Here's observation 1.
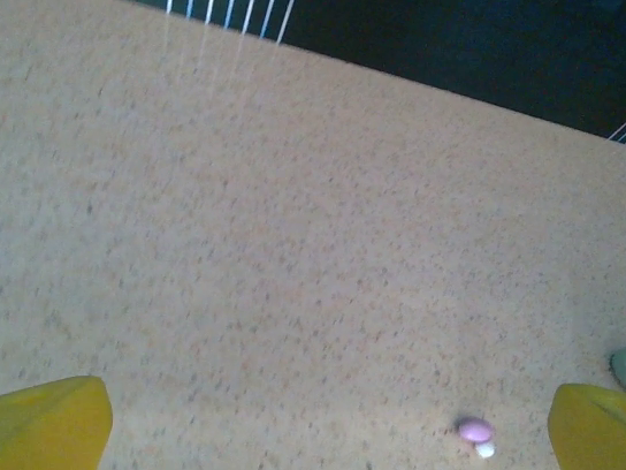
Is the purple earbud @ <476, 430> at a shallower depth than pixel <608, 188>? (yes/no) yes
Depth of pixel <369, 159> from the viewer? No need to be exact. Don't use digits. forty-two centimetres
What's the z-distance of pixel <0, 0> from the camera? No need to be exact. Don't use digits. thirty-seven centimetres
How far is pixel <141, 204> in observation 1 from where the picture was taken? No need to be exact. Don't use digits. thirty centimetres
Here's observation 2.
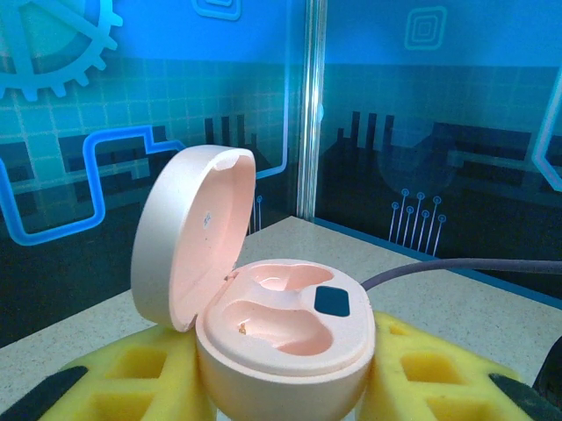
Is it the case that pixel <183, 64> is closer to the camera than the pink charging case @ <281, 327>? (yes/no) no
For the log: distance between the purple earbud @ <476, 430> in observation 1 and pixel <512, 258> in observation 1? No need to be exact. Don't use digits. eighteen centimetres
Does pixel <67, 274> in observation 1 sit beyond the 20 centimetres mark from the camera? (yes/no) yes
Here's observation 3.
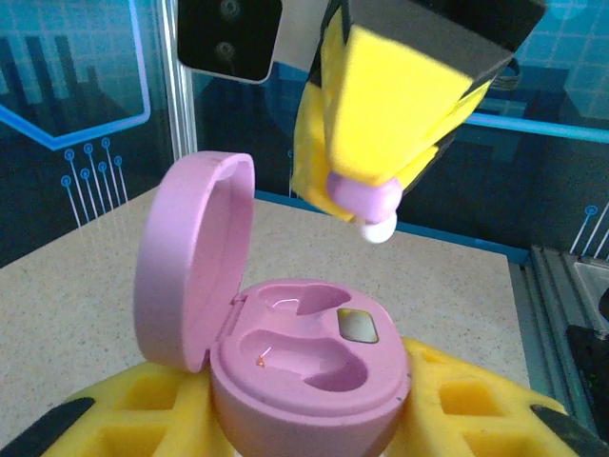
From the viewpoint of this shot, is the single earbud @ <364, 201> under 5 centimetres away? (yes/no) no
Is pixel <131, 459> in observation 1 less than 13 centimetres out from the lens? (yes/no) no
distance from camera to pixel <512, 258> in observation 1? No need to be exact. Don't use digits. forty-one centimetres
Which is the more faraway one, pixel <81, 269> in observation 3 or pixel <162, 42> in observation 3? pixel <162, 42> in observation 3
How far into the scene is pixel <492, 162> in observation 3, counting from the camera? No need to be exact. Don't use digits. sixty-two centimetres
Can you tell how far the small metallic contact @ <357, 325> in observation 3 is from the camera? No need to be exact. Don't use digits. eight centimetres
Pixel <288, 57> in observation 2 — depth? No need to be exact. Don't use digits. eighty centimetres
